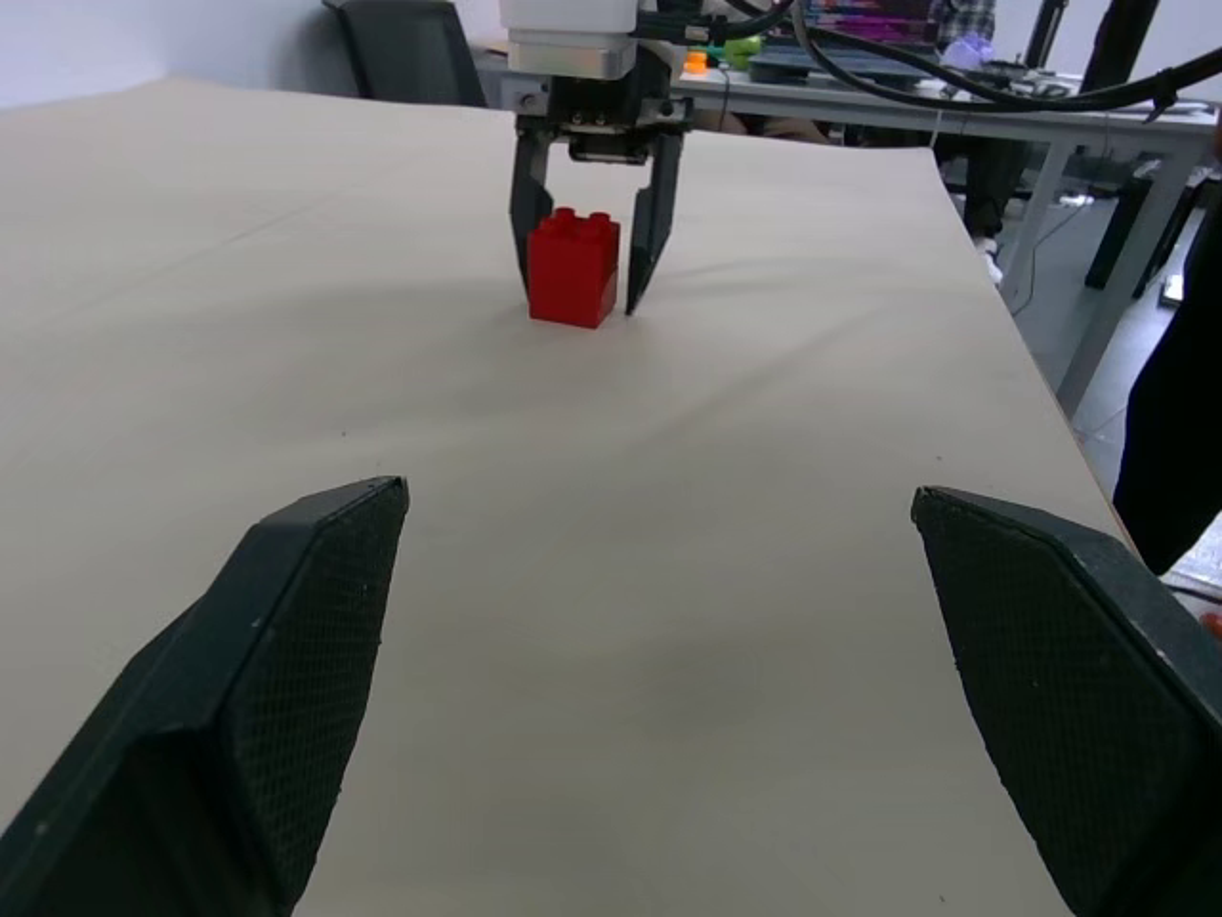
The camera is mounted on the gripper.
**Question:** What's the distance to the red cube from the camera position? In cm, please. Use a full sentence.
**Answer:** The range from the camera to the red cube is 32 cm.

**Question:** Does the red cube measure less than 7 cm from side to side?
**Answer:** Yes

